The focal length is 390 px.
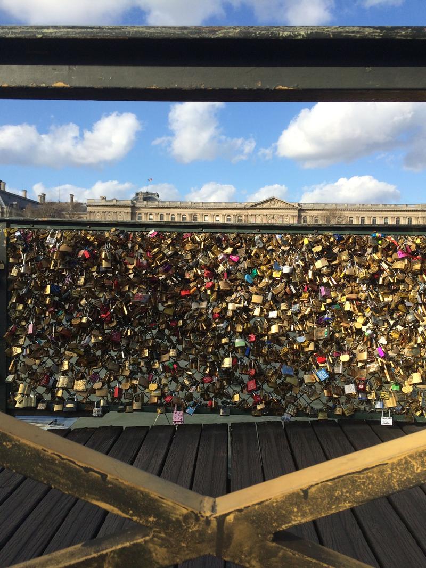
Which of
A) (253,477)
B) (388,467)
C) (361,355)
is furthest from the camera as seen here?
(361,355)

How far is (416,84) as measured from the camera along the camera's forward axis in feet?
3.10

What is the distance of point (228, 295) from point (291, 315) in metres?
0.47

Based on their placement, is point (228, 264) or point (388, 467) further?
point (228, 264)

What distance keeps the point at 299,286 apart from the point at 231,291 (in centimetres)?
49

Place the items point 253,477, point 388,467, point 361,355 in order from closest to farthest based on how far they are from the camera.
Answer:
point 388,467 → point 253,477 → point 361,355

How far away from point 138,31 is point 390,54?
2.02 feet

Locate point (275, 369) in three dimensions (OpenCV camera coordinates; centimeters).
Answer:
(44, 61, 278)

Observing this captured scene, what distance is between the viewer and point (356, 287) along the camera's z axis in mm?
2779

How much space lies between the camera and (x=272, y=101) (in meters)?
1.05

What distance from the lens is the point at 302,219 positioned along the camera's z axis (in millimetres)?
76562

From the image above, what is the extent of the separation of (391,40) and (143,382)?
96.6 inches

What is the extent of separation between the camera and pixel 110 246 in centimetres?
279

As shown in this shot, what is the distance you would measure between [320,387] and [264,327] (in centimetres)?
59

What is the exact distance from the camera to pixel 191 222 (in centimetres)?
290

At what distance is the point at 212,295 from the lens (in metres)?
2.78

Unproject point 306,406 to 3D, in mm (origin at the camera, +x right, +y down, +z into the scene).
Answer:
(664, 869, 2758)

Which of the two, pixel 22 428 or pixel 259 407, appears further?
pixel 259 407

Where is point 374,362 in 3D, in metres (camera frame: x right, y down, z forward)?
(1.13, 0.55, 2.74)

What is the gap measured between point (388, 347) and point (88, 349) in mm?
2140

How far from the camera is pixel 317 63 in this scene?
0.96 m

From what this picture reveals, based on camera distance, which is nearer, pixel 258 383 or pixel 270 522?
pixel 270 522

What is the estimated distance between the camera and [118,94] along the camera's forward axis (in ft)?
3.36
